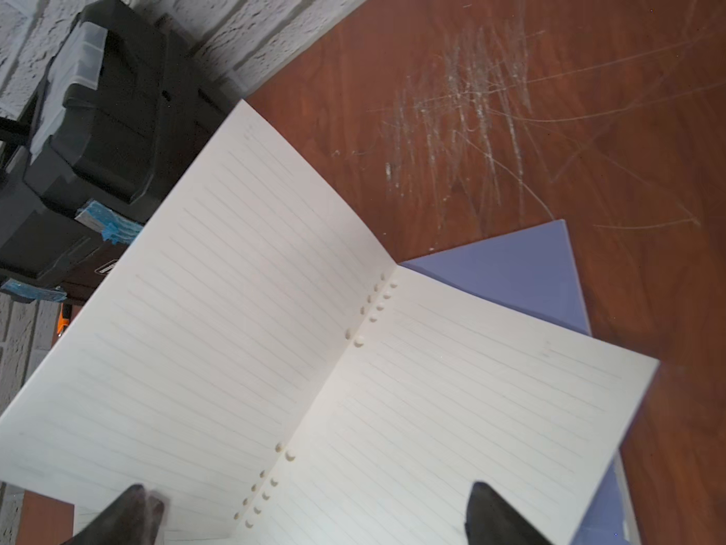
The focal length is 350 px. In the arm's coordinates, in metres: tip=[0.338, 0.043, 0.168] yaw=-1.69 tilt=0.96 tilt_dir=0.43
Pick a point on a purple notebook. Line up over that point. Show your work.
Purple notebook: at (515, 269)
Where the gripper would land: (461, 464)
Error right in the image ≈ 0.043 m
Error up in the image ≈ 0.109 m
Image right, in the arm's axes = (cos(yaw), sin(yaw)) = (cos(-1.69), sin(-1.69)) = (-0.119, -0.993)
Image up, in the arm's axes = (-sin(yaw), cos(yaw)) = (0.993, -0.119)
Move = error right * image right + error up * image up = 0.043 * (-0.119, -0.993) + 0.109 * (0.993, -0.119) = (0.103, -0.056) m
New position = tip + move = (0.338, 0.043) + (0.103, -0.056) = (0.441, -0.013) m
Length of the move = sqrt(0.103^2 + (-0.056)^2) = 0.117 m
Lined up to begin with (within 0.02 m)? 0.117 >= 0.02, so no
